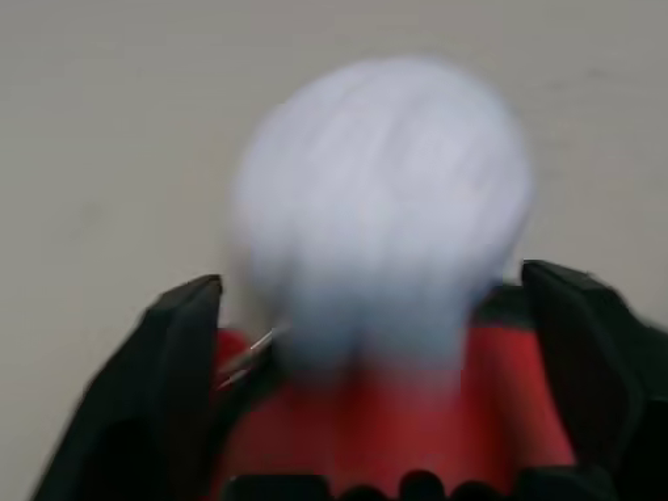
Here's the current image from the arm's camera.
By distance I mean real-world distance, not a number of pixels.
Input: Any idea how far the spot at pixel (638, 399) is from the spot at pixel (313, 442)?
Output: approximately 8.5 cm
Input: I'm wondering how far the spot at pixel (600, 304) is from the spot at pixel (104, 424).
Output: approximately 8.4 cm
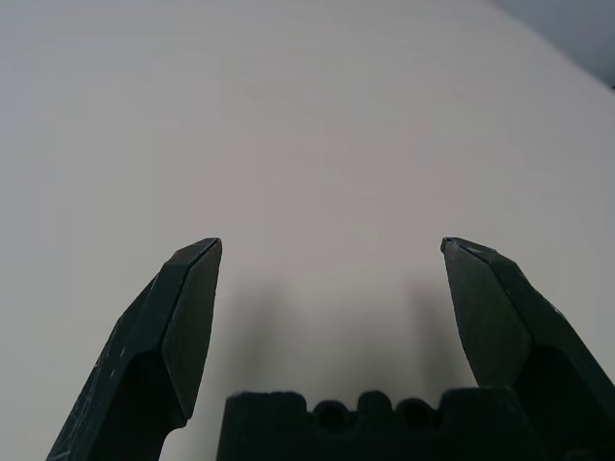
Input: Any idea how far the spot at pixel (600, 391) is from the spot at pixel (576, 363)?
Output: approximately 0.5 cm
Input: I'm wondering how far the spot at pixel (235, 402) is from the spot at pixel (191, 236).
Output: approximately 11.7 cm
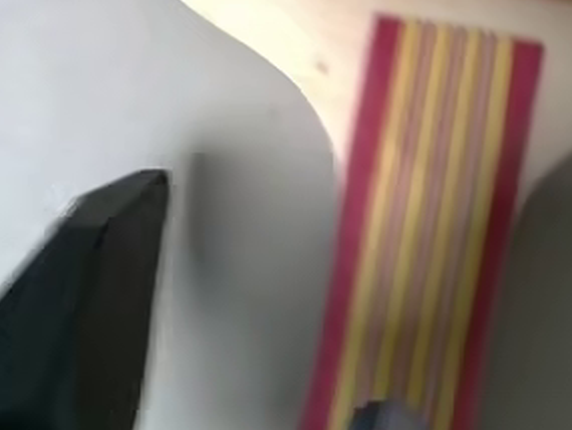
Input: Any idea how far the spot at pixel (251, 250) is from the spot at pixel (406, 69)?
Output: approximately 3.9 cm
Input: I'm wondering how far the spot at pixel (488, 131) is from the spot at pixel (312, 290).
Output: approximately 3.9 cm
